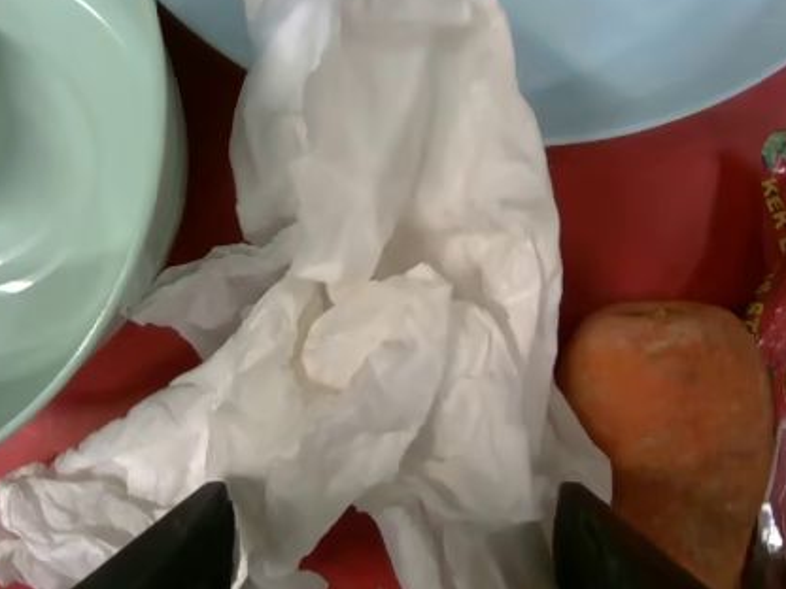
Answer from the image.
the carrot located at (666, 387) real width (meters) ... 0.029
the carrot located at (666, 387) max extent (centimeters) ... 4.9
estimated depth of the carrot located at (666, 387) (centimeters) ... 10.1
